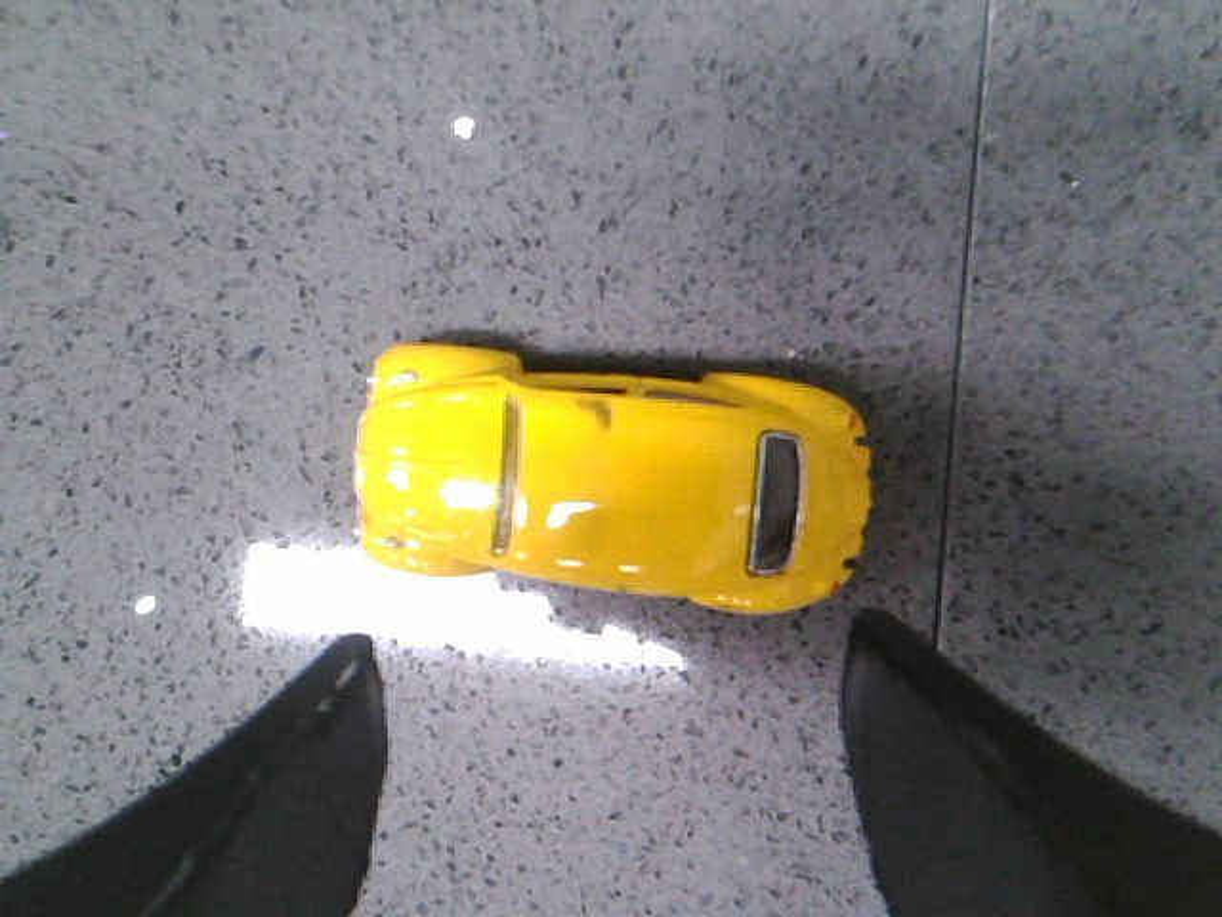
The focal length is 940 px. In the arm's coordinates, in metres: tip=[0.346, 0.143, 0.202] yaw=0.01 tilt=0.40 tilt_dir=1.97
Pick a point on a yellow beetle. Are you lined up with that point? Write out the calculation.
Yellow beetle: at (715, 491)
Going straight down, the gripper lands at: (676, 610)
Error right in the image ≈ 0.008 m
Error up in the image ≈ 0.022 m
Image right, in the arm's axes = (cos(yaw), sin(yaw)) = (cos(0.01), sin(0.01)) = (1.000, 0.010)
Image up, in the arm's axes = (-sin(yaw), cos(yaw)) = (-0.010, 1.000)
Move = error right × image right + error up × image up = 0.008 × (1.000, 0.010) + 0.022 × (-0.010, 1.000) = (0.008, 0.022) m
Target = tip + move = (0.346, 0.143) + (0.008, 0.022) = (0.354, 0.165) m
Distance to move = √(0.008² + 0.022²) = 0.023 m
Lined up (within 0.02 m)? 0.023 ≥ 0.02, so no
